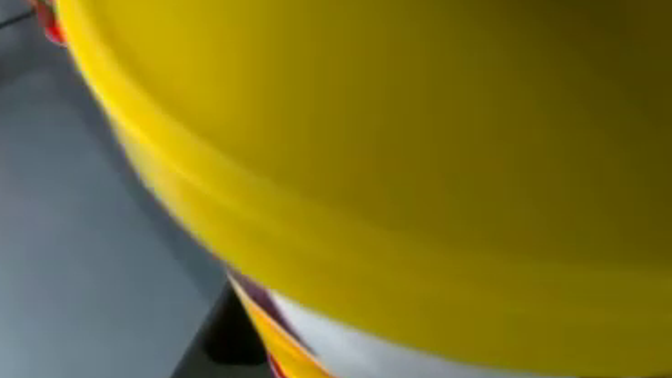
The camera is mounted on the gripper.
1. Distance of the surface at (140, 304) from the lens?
28.2 cm
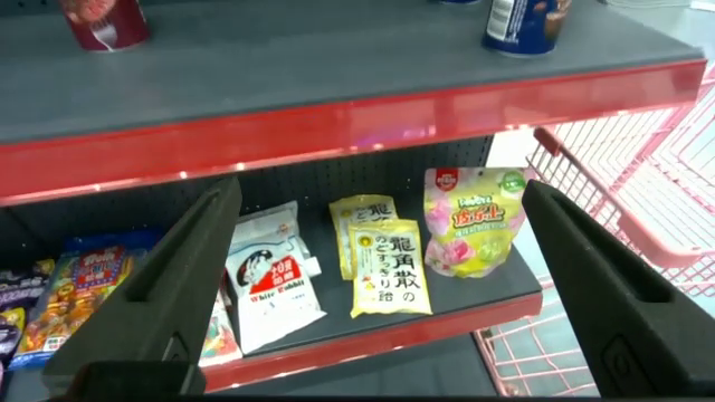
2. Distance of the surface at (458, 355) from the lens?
94.1 cm
